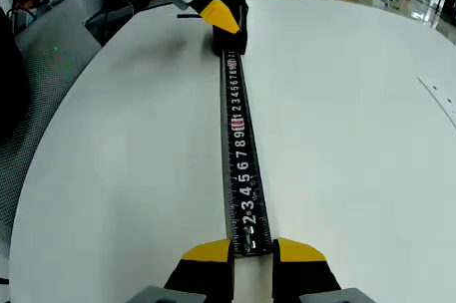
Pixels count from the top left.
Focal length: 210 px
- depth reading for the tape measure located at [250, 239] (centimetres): 11
